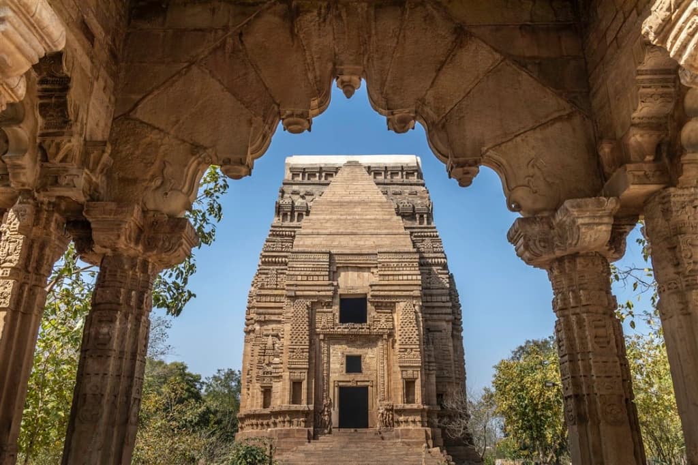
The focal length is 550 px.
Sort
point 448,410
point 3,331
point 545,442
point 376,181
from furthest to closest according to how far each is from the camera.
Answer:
1. point 376,181
2. point 448,410
3. point 545,442
4. point 3,331

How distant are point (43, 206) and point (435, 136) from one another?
10.3ft

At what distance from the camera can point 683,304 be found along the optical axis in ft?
11.8

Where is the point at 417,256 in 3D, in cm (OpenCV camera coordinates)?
(280, 99, 2267)

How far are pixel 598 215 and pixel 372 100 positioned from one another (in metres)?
2.05

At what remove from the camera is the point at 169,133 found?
4.64 metres

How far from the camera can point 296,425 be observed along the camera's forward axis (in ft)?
62.5

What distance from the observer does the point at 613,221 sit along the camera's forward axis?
4410 millimetres

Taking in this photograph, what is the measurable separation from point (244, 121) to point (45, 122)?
149 centimetres

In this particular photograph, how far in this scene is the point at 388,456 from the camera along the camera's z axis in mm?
17781

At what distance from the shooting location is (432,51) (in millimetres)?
4758

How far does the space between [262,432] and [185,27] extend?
56.6ft

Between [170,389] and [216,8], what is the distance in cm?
1212

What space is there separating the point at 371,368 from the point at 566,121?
17.2 metres

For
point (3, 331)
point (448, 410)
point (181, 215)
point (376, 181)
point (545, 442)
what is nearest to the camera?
point (3, 331)

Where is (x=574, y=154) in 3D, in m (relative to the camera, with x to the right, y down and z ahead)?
(1.85, -0.64, 4.55)

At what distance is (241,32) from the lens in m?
4.78

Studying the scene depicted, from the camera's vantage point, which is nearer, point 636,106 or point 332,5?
point 636,106

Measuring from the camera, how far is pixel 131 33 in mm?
4918

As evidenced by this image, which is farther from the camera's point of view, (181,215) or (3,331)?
(181,215)

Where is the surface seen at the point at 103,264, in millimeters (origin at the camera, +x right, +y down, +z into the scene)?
(-1974, 255, 4449)

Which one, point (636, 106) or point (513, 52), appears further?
point (513, 52)

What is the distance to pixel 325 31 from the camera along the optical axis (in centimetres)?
476
